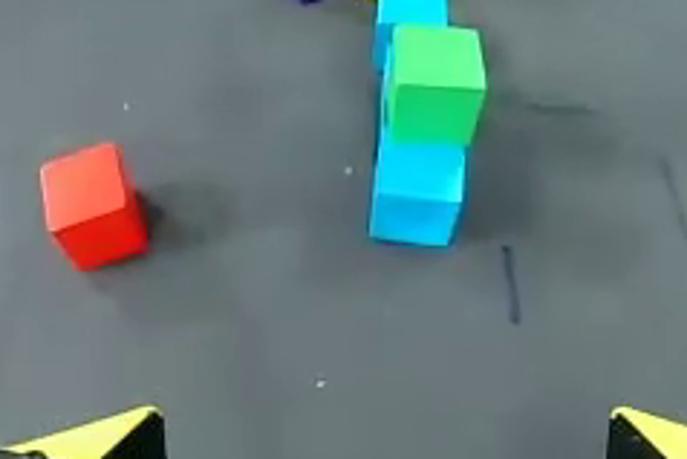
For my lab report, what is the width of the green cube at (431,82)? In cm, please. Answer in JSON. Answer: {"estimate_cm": 3.1}
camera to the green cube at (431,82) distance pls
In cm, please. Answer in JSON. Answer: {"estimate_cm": 19.0}
